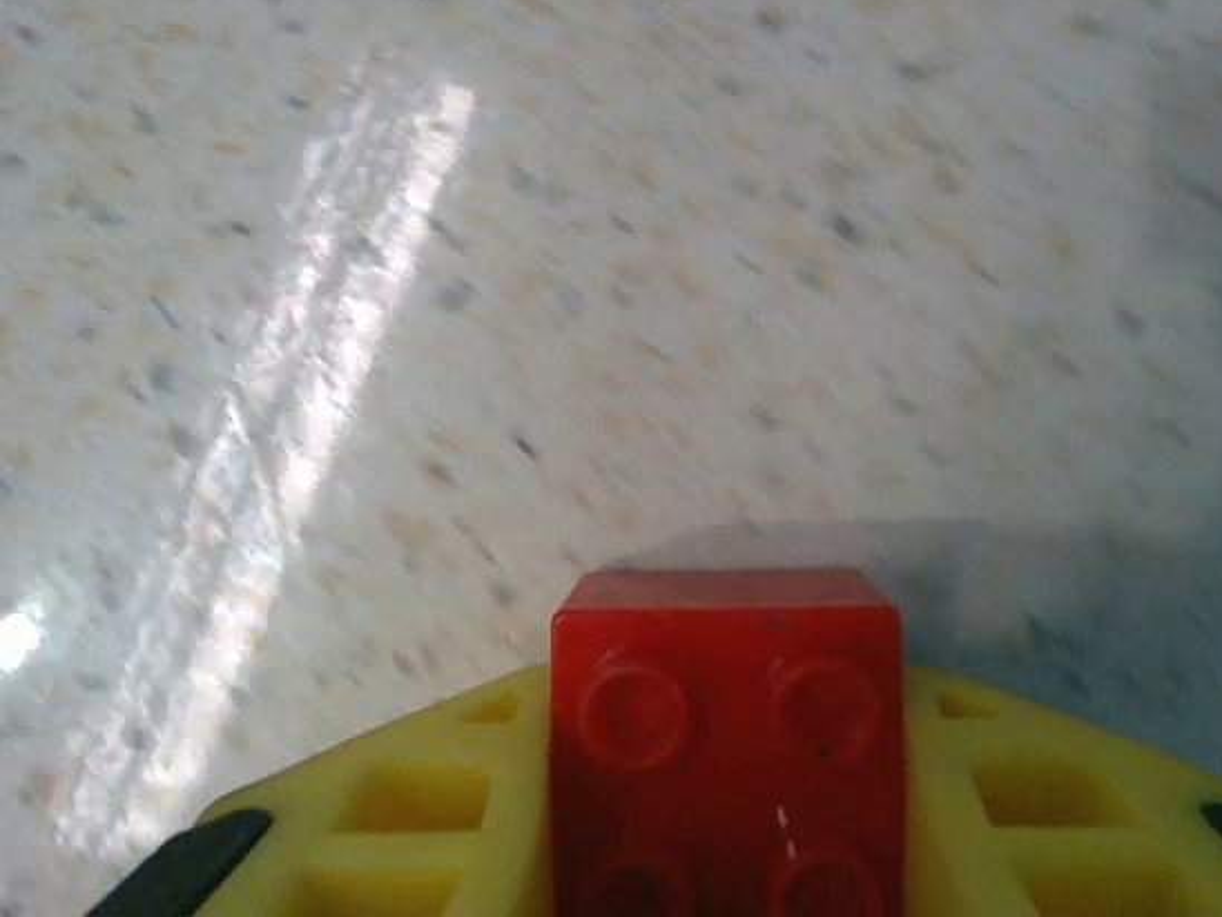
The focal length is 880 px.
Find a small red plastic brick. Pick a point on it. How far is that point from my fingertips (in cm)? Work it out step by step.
Where the fingertips would meet: pixel (729, 714), depth ≈ 9.3 cm
Small red plastic brick: pixel (730, 748), depth ≈ 7.2 cm
Ahead = object depth - fingertip depth = 7.2 - 9.3 = -2.1 cm
Right of the fingertips ≈ 0.0 cm
Down from the fingertips ≈ -0.5 cm
Total distance = sqrt(ahead^2 + right^2 + down^2) = sqrt((-2.1)^2 + 0.0^2 + (-0.5)^2) = 2.2 cm
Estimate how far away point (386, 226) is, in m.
0.10
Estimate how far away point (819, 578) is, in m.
0.09
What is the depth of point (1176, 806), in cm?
6.2
